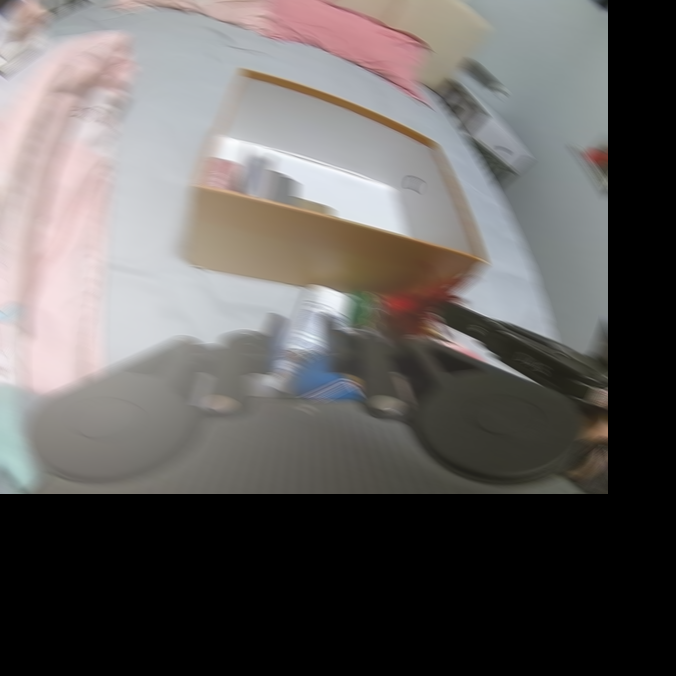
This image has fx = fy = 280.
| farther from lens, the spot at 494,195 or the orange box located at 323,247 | The spot at 494,195. |
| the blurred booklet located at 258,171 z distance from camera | 8.6 inches. |
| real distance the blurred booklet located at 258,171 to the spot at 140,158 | 7.2 inches. |
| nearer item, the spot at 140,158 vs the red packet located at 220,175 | The red packet located at 220,175. |
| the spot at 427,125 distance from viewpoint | 30.2 inches. |
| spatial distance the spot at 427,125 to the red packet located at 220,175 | 31.1 inches. |
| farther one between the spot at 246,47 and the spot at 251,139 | The spot at 246,47. |
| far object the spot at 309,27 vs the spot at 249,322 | The spot at 309,27. |
